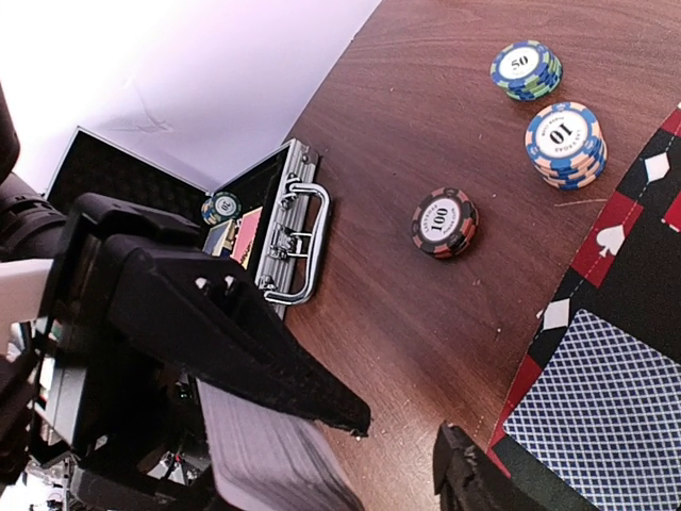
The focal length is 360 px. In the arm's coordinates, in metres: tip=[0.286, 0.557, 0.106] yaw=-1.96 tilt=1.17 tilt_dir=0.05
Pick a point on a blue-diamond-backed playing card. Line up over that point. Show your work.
Blue-diamond-backed playing card: pixel (599, 417)
Where the gripper would land: (351, 446)
Gap right in the image: about 0.055 m
Gap up in the image: about -0.001 m
Image right, in the arm's axes = (cos(yaw), sin(yaw)) = (cos(-1.96), sin(-1.96)) = (-0.379, -0.925)
Image up, in the arm's axes = (-sin(yaw), cos(yaw)) = (0.925, -0.379)
Move = gap right * image right + gap up * image up = 0.055 * (-0.379, -0.925) + (-0.001) * (0.925, -0.379) = (-0.022, -0.050) m
Target = tip + move = (0.286, 0.557) + (-0.022, -0.050) = (0.264, 0.507) m
Length of the move = sqrt((-0.022)^2 + (-0.050)^2) = 0.055 m
Lined up before moving (within 0.02 m)? 0.055 >= 0.02, so no
